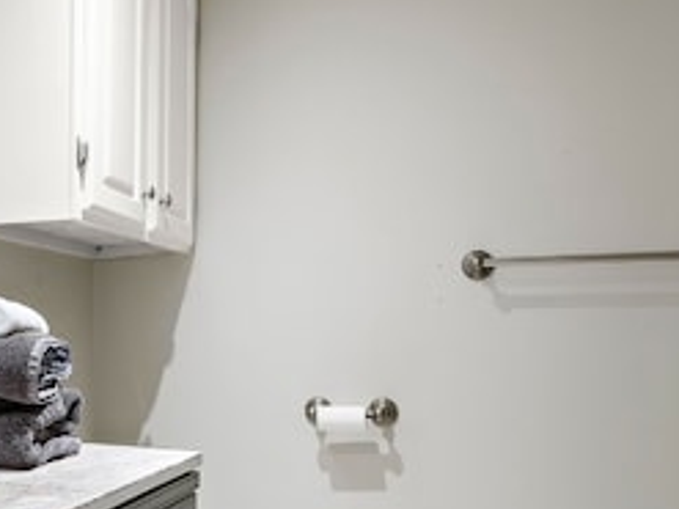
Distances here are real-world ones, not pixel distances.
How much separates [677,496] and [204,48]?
1604 millimetres

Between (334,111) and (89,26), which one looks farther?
(334,111)

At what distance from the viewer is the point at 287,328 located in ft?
6.83

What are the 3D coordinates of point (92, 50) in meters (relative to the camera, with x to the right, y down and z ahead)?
(-0.50, -0.41, 1.55)

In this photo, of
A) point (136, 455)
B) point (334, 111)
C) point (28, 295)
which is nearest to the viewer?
point (136, 455)

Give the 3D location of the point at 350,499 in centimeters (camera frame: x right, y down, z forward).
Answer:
(2, 63, 200)

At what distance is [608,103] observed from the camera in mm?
2042

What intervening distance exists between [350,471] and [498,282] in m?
0.59

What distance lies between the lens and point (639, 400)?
6.39 ft

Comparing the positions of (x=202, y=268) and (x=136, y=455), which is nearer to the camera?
(x=136, y=455)

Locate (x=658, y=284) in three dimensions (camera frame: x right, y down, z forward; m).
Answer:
(0.67, 0.08, 1.97)

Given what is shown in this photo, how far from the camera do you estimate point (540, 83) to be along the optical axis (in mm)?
2073

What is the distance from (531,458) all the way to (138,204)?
1.10m

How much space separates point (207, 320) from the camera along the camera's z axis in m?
2.12

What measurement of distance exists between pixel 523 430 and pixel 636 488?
0.26 metres

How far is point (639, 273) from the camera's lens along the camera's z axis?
198 cm

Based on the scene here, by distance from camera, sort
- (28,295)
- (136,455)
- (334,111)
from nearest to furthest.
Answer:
(136,455)
(28,295)
(334,111)

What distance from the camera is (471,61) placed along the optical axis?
2102mm

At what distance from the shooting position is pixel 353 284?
2.07 meters

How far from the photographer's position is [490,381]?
6.56ft

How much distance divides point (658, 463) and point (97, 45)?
1530mm

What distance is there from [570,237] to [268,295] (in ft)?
2.37
